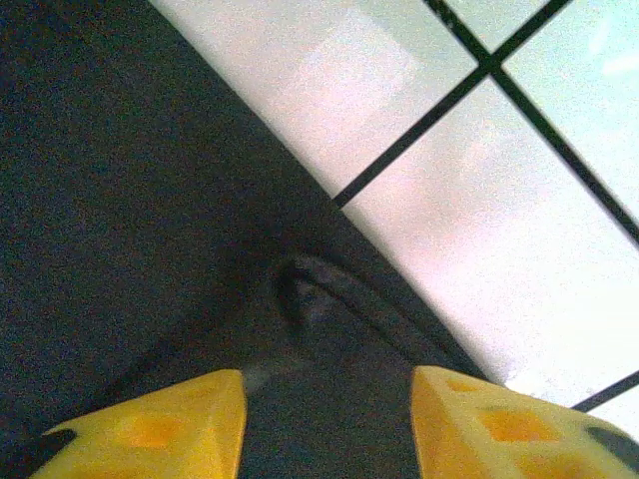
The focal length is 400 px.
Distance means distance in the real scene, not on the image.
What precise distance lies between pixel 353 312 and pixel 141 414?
0.073 metres

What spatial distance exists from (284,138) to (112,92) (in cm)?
5.7

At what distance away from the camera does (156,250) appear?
0.449 ft

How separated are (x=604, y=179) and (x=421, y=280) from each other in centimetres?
5.8

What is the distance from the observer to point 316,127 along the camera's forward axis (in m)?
0.120

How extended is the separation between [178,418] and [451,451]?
0.047 m

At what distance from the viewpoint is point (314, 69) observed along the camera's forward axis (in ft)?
0.382

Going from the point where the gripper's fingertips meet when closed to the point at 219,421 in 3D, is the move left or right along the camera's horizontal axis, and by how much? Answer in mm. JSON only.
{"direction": "left", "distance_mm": 22}

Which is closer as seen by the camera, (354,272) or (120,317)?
(354,272)

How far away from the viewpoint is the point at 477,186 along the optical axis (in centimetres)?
11.5

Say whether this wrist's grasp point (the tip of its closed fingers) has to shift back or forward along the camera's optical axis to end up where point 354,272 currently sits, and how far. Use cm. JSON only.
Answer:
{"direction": "forward", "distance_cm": 3.2}

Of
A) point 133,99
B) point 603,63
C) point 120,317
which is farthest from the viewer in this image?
point 120,317

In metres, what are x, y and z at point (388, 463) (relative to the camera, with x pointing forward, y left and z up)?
(0.139, -0.025, -0.078)

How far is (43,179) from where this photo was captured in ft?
0.449

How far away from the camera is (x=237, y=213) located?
0.128 meters

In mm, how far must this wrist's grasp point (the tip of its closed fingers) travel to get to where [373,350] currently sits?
40

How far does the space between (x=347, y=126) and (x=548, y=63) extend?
0.056m

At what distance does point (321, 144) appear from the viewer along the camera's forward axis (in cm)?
12.1

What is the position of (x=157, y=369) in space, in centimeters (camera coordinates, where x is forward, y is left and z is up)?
(14.9, 6.1, -4.8)

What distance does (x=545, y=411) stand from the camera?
0.068 m

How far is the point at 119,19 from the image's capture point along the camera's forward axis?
0.392 feet

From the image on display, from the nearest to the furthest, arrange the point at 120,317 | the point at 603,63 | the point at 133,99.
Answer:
the point at 603,63, the point at 133,99, the point at 120,317

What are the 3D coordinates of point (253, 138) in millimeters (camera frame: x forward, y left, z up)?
(120, 20, 32)

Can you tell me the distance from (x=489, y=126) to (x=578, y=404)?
0.302ft

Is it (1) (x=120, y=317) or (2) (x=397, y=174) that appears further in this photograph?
(1) (x=120, y=317)

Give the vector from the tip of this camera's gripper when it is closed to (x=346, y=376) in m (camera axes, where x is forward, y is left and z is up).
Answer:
(0.041, -0.007, -0.011)

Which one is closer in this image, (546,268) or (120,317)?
(546,268)
